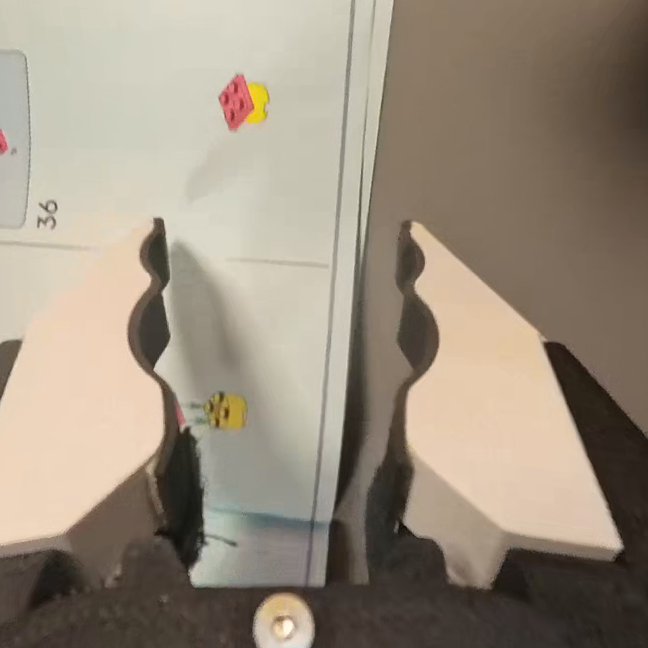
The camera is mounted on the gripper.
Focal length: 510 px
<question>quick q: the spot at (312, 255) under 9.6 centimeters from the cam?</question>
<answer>No</answer>
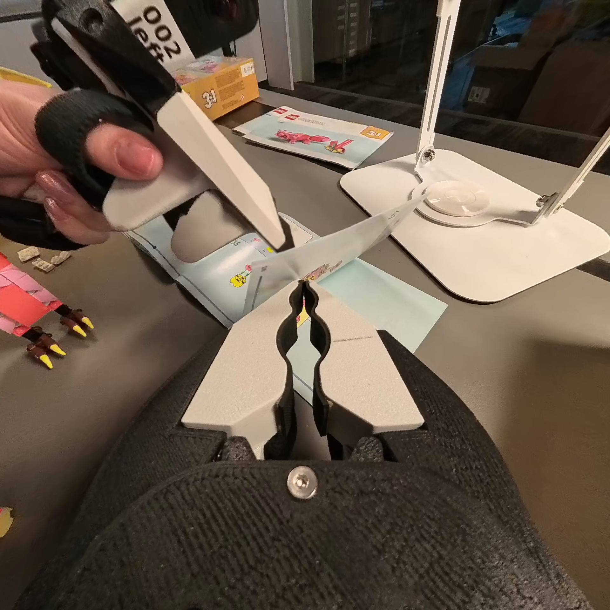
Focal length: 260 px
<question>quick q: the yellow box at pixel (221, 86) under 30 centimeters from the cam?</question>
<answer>No</answer>
